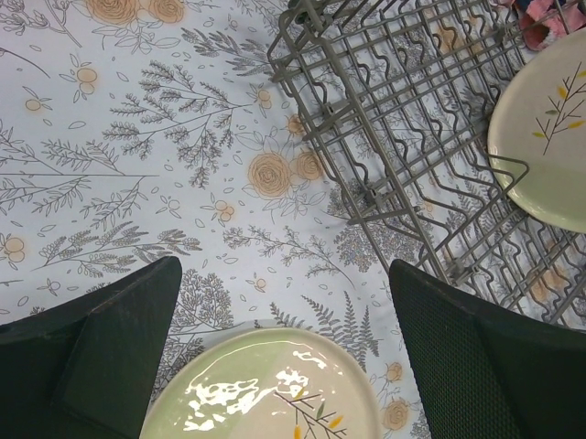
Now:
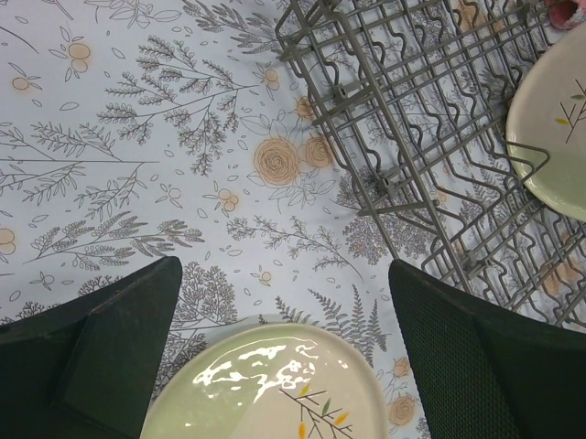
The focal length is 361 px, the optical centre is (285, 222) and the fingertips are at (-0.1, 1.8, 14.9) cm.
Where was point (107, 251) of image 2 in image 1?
[110, 259]
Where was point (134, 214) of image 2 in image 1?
[135, 224]
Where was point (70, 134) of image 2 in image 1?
[78, 151]
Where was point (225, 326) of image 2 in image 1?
[221, 331]
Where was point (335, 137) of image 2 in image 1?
[324, 151]
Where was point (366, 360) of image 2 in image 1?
[359, 365]
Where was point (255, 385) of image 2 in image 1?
[252, 388]
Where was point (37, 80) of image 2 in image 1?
[48, 101]
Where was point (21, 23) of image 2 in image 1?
[35, 51]
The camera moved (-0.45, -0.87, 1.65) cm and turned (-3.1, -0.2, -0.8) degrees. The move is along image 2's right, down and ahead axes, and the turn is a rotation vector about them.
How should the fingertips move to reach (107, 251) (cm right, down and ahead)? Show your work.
Match in image 1: (110, 259)
Lens distortion: small
Corrected for the turn = (110, 259) rotated by (3.1, 0.2, 0.8) degrees = (112, 237)
Parallax in y = 237 - 251 = -14 px
Pixels from centre = 237 - 222 = 15 px
Depth = (focal length * move down - pixels from centre * move ahead) / parallax = (361 * (-0.87) - 15 * 1.65) / (-14) = (-314.07 - 24.75) / (-14) = -338.82 / (-14) = 24.2 cm
Right of the camera: about -12.1 cm
Down from the camera: about 2.0 cm
Offset = (right, down, depth) - fingertips = (-12.1, 2.0, 24.2) - (-0.1, 1.8, 14.9) = (-12.0, 0.2, 9.3) cm
Would closing now pinch that exact spot? no
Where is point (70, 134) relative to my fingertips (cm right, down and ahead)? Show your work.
Match in image 1: (78, 151)
Lens distortion: small
Corrected for the turn = (78, 151) rotated by (3.1, 0.2, 0.8) degrees = (78, 128)
Parallax in x = 78 - 70 = 8 px, too small to triangulate
Depth: about 23.6 cm
Right of the camera: about -14.3 cm
Down from the camera: about -5.8 cm
Offset = (right, down, depth) - fingertips = (-14.3, -5.8, 23.6) - (-0.1, 1.8, 14.9) = (-14.2, -7.6, 8.7) cm
Would closing now pinch that exact spot? no
